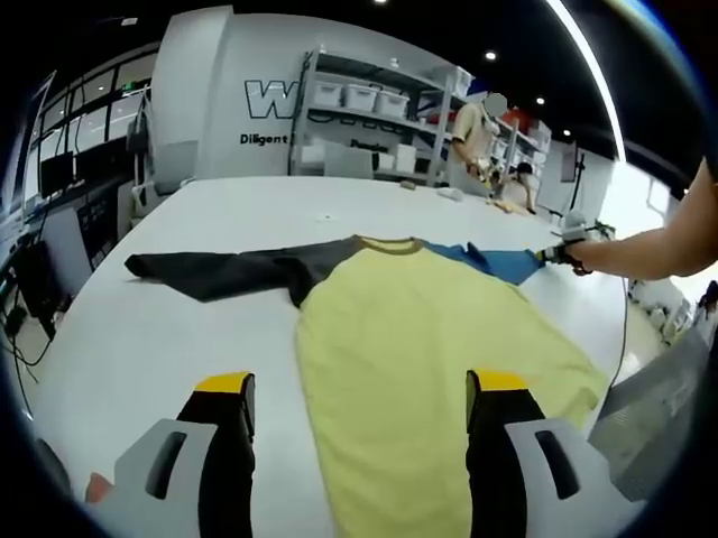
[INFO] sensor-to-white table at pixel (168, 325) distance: 184 millimetres
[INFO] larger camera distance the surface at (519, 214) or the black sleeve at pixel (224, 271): The surface at (519, 214)
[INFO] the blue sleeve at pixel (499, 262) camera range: 455 millimetres
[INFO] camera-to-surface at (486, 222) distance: 794 millimetres
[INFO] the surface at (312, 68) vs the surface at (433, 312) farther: The surface at (312, 68)
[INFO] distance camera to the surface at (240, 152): 2061 millimetres
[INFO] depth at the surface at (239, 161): 2101 millimetres
